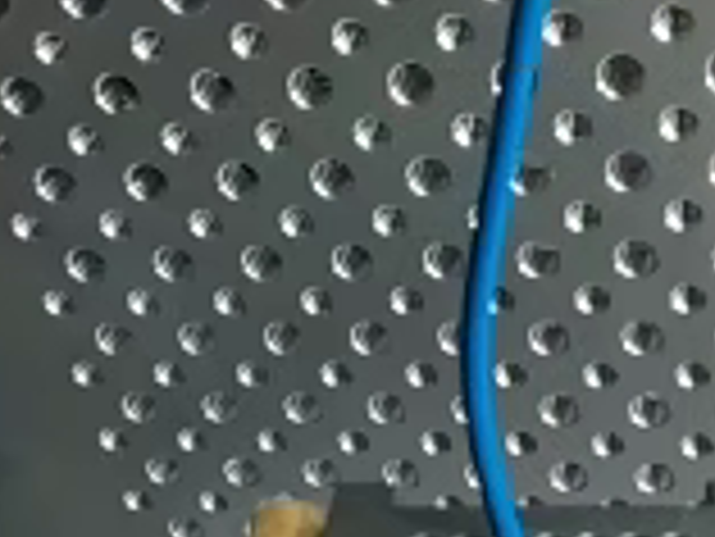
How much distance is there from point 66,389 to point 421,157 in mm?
113

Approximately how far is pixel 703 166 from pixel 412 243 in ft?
0.205

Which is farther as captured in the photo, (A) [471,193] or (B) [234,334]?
(B) [234,334]

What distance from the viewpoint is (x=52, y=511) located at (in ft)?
1.178

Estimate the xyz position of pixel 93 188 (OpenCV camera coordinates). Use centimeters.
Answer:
(-5.4, -1.6, 29.7)

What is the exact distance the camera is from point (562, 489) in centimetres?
31.2

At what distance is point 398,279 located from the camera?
0.952 feet

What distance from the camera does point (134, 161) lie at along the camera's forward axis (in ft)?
0.951

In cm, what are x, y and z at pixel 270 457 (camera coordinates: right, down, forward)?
(-2.0, 4.5, 32.9)

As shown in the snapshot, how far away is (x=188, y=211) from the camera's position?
29.4cm

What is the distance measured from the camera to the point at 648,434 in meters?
0.297

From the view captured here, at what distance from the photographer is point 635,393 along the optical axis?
291mm

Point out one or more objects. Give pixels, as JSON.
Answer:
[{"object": "blue cable", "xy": [494, 202]}]

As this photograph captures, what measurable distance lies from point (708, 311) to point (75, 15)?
5.37 inches

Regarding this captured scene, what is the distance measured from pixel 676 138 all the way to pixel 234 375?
0.386 feet

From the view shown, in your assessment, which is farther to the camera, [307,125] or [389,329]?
[389,329]

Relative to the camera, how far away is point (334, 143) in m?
0.276

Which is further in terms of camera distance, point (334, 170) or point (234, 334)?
point (234, 334)
